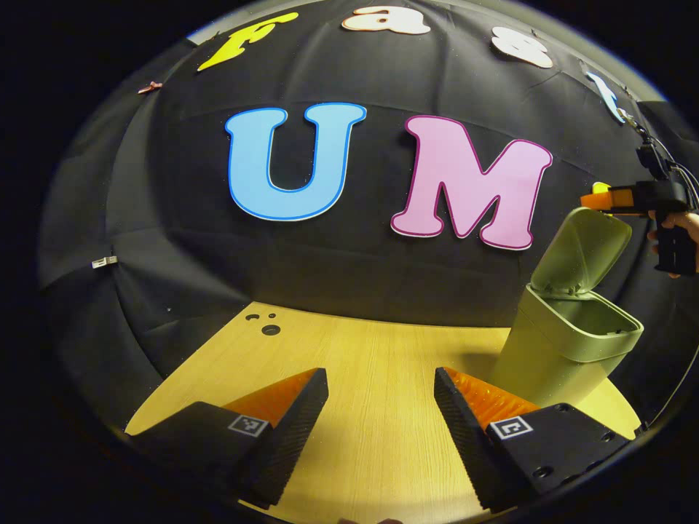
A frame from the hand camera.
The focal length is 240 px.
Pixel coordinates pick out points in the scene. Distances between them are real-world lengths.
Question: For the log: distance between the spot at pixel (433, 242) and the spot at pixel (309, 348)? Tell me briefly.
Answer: Roughly 41.9 centimetres in a straight line.

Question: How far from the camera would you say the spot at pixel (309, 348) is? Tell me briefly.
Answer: About 54.3 centimetres.

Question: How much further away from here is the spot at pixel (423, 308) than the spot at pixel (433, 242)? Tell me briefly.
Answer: The spot at pixel (423, 308) sits 9.8 centimetres further back.

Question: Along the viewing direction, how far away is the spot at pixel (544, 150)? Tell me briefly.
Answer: Maybe 33.7 centimetres.

